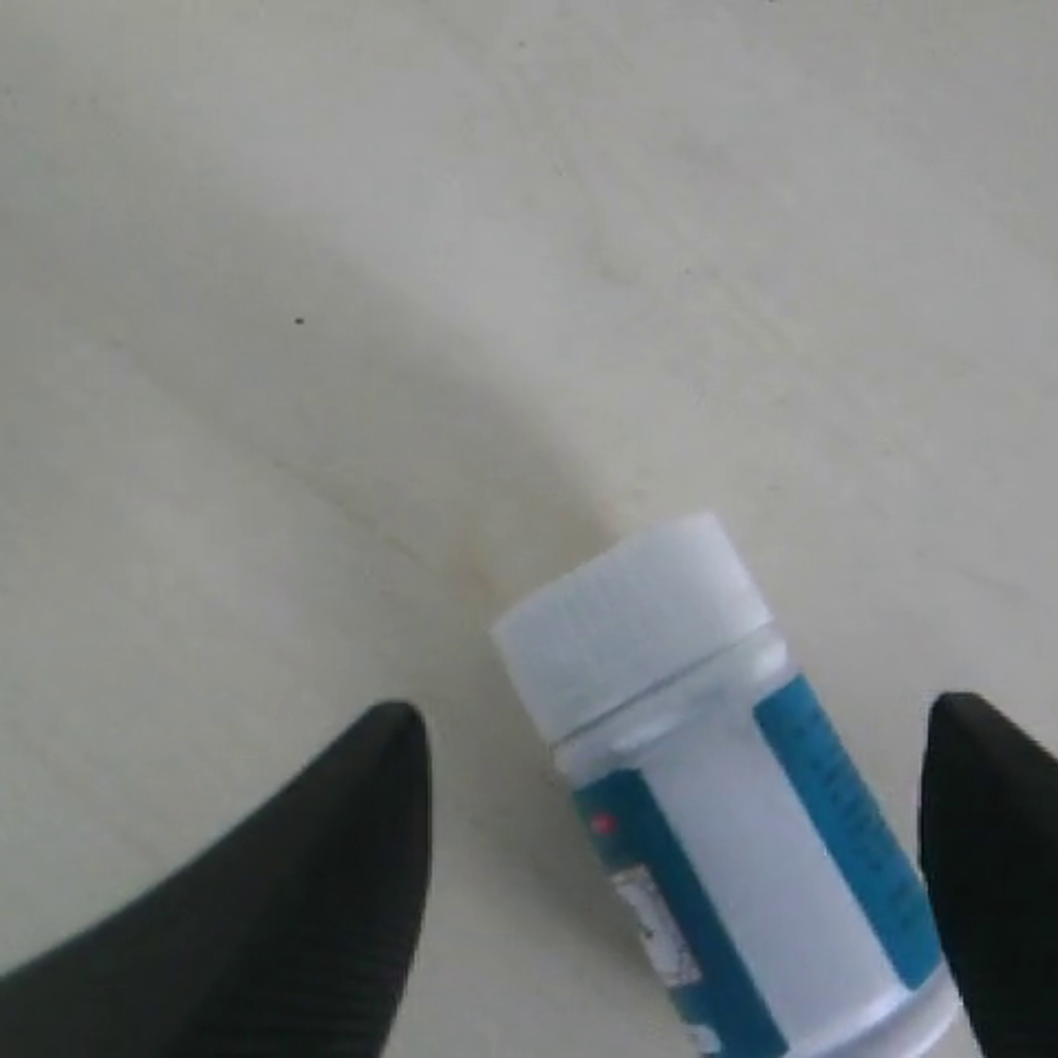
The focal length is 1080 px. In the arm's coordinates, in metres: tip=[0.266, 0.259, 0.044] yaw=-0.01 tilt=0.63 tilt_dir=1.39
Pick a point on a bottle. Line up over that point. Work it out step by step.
Bottle: at (724, 816)
Where the gripper would land: (674, 773)
Error right in the image ≈ 0.005 m
Error up in the image ≈ -0.005 m
Image right, in the arm's axes = (cos(yaw), sin(yaw)) = (cos(-0.01), sin(-0.01)) = (1.000, -0.010)
Image up, in the arm's axes = (-sin(yaw), cos(yaw)) = (0.010, 1.000)
Move = error right * image right + error up * image up = 0.005 * (1.000, -0.010) + (-0.005) * (0.010, 1.000) = (0.005, -0.005) m
New position = tip + move = (0.266, 0.259) + (0.005, -0.005) = (0.271, 0.254) m
Distance to move = sqrt(0.005^2 + (-0.005)^2) = 0.007 m
Already lined up (within 0.02 m)? 0.007 < 0.02, so yes
